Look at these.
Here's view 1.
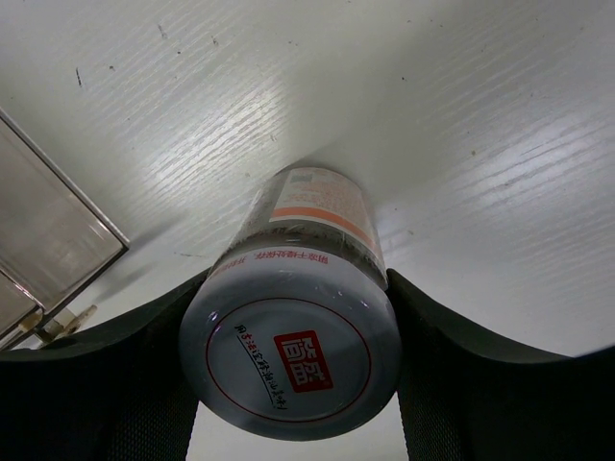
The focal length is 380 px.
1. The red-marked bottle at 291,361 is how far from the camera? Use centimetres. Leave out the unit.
10.0
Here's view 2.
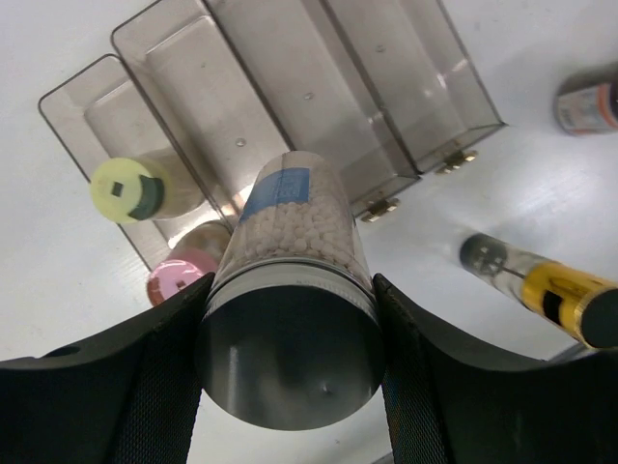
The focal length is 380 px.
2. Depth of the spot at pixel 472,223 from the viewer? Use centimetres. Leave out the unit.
38.4
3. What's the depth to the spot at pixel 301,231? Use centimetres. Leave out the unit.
12.7
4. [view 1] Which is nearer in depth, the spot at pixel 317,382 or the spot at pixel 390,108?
spot at pixel 317,382
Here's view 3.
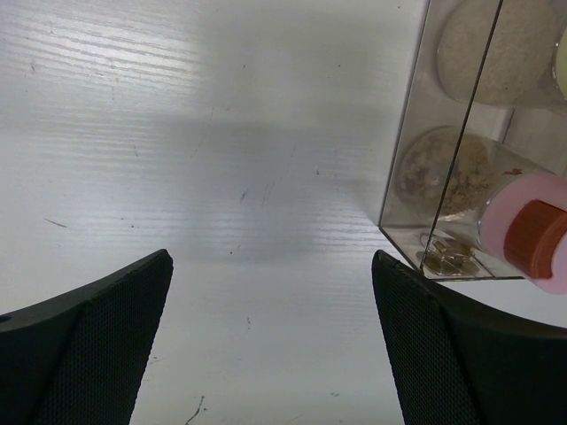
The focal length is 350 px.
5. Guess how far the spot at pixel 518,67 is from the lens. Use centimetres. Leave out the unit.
16.1
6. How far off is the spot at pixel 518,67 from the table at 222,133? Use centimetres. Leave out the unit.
15.4
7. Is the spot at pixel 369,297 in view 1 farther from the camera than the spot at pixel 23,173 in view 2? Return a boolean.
False
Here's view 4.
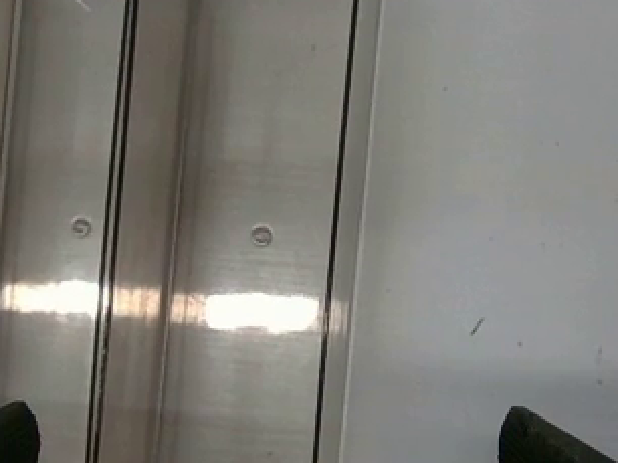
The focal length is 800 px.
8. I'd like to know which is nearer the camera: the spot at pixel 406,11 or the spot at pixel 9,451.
spot at pixel 9,451
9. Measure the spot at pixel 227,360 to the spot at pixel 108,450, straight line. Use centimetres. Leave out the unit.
6.4
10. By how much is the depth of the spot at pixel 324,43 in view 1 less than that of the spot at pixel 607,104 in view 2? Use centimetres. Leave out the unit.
14.6
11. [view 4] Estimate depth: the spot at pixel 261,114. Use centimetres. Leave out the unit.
33.1
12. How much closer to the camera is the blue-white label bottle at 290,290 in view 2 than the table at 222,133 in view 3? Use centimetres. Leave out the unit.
10.5
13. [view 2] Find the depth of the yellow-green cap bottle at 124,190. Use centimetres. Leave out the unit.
26.0
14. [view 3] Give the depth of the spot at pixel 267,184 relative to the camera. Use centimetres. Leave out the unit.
22.3
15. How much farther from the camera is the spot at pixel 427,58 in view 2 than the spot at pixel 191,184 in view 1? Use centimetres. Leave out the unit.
16.7
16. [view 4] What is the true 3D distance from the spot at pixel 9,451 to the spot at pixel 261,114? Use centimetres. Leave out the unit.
22.0
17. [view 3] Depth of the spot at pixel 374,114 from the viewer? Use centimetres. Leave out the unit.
21.6
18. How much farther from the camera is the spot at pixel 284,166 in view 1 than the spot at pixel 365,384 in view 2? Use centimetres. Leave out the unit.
6.9
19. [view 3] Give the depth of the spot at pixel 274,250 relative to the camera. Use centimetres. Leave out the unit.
24.3
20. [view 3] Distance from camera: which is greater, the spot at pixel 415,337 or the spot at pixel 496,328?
spot at pixel 415,337
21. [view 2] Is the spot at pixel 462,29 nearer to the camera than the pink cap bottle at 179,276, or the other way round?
pink cap bottle at 179,276
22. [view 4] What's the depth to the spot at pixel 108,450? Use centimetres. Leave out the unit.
32.6
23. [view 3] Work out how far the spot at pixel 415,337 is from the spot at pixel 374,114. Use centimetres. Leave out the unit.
15.5
